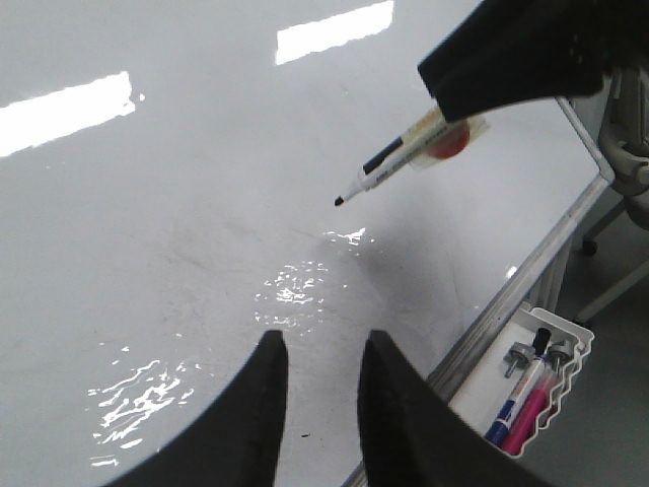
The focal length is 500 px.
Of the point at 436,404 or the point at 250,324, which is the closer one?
the point at 436,404

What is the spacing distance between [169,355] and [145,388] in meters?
0.02

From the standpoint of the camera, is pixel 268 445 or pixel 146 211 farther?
pixel 146 211

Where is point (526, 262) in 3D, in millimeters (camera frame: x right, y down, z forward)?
(187, 36, 466)

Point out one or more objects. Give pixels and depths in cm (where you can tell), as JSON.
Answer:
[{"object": "chair", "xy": [629, 142]}, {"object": "white wire tray", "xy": [563, 340]}, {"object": "marker", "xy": [390, 162], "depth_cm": 29.1}, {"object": "whiteboard", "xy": [152, 203], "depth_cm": 28.2}]

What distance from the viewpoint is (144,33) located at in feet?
1.04

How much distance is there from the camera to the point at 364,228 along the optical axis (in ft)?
1.21

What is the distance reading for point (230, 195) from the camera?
313 mm

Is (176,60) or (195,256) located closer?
(195,256)

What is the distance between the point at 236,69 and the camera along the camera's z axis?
34.9 centimetres

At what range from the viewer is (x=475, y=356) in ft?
1.23

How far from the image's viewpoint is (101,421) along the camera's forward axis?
23.3 centimetres

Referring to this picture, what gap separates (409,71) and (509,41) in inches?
9.50

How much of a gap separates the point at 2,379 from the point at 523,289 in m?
0.39

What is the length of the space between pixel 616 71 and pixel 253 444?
0.23 m

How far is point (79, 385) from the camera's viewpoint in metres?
0.23

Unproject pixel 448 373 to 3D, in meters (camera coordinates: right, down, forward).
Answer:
(0.088, 0.107, 0.358)

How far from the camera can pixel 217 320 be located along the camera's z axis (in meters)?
0.28
